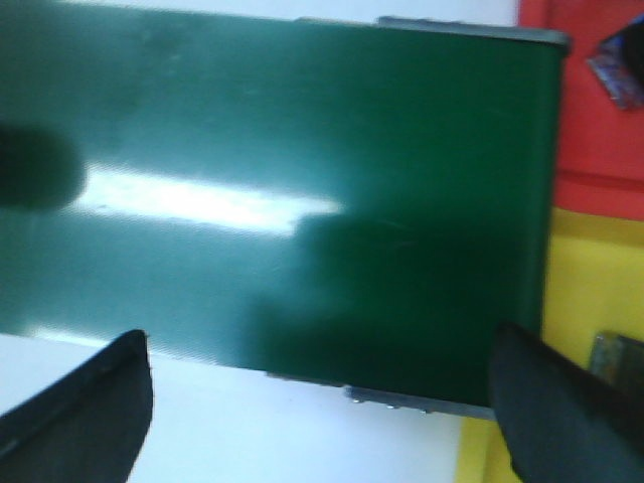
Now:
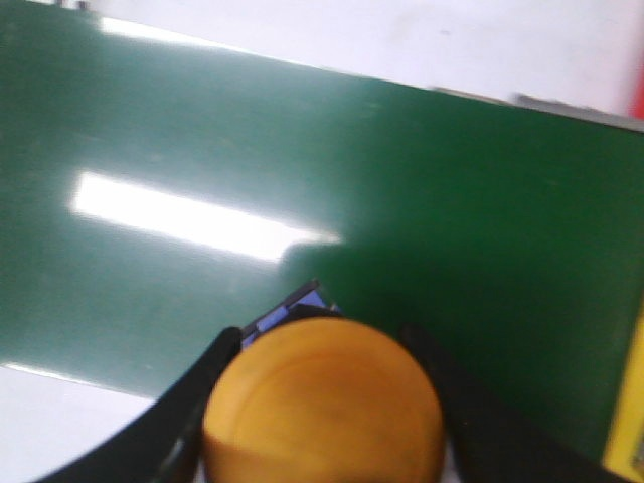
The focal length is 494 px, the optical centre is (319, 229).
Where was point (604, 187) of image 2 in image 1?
[491, 99]
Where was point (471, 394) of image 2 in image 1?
on the gripper
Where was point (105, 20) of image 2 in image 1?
out of view
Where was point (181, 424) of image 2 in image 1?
on the gripper
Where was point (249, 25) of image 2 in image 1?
out of view
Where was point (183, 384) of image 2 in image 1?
on the gripper
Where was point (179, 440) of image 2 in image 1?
on the gripper
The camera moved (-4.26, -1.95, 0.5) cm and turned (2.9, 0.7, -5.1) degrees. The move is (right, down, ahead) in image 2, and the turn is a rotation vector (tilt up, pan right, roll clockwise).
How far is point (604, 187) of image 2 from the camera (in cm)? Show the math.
Match in image 1: (491, 99)
Lens distortion: small
Without the rotation = (491, 99) rotated by (-2.9, -0.7, 5.1) degrees = (492, 141)
Disparity in x = 492 − 604 = -112 px
Pixels from centre = 492 − 319 = 173 px
Depth = (focal length × move right − pixels from centre × move ahead) ÷ disparity = (494 × (-4.26) − 173 × 0.5) ÷ (-112) = (-2104.44 − 86.5) ÷ (-112) = -2190.94 ÷ (-112) = 19.6 cm
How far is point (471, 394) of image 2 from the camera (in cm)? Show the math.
Match in image 1: it moves with the camera, so can't triangulate
Depth ≈ 8.3 cm
